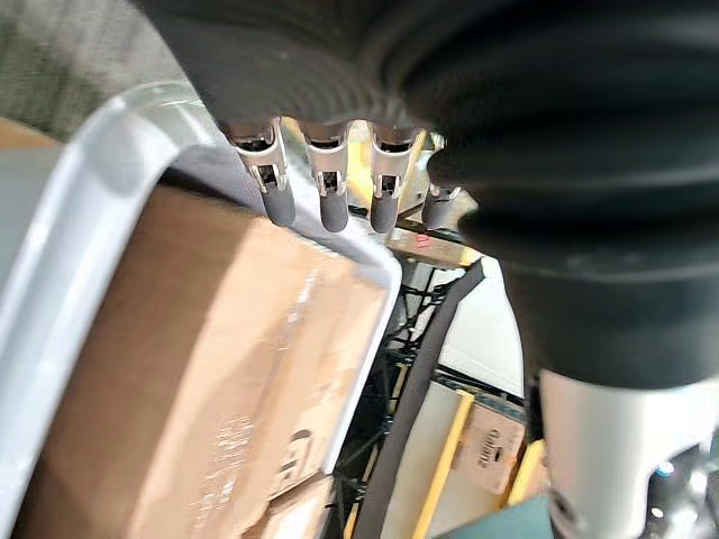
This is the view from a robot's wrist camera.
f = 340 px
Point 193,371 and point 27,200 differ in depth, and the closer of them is point 27,200.
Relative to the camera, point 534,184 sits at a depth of 2.0 in.
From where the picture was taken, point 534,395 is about 2.8 in away.
